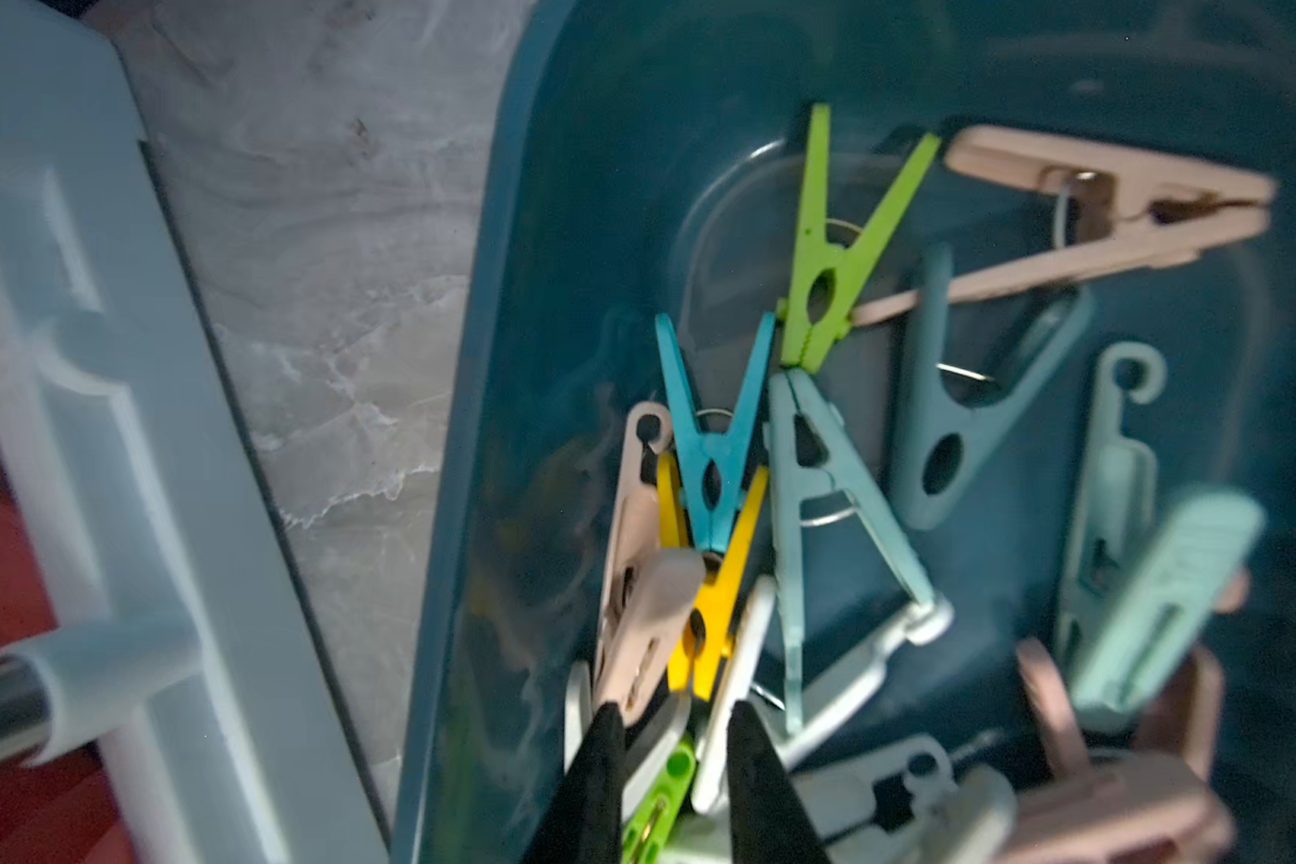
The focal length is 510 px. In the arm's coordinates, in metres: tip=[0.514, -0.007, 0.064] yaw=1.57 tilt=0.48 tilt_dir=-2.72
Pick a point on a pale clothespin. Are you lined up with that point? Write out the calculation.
Pale clothespin: at (1165, 206)
Where the gripper would land: (705, 655)
Error right in the picture ≈ 0.096 m
Error up in the picture ≈ 0.096 m
Picture right, in the arm's axes = (cos(yaw), sin(yaw)) = (cos(1.57), sin(1.57)) = (0.001, 1.000)
Picture up, in the arm's axes = (-sin(yaw), cos(yaw)) = (-1.000, 0.001)
Move = error right * picture right + error up * picture up = 0.096 * (0.001, 1.000) + 0.096 * (-1.000, 0.001) = (-0.096, 0.096) m
Goal = tip + move = (0.514, -0.007) + (-0.096, 0.096) = (0.418, 0.089) m
Distance to move = sqrt((-0.096)^2 + 0.096^2) = 0.136 m
Lined up (within 0.02 m)? 0.136 >= 0.02, so no
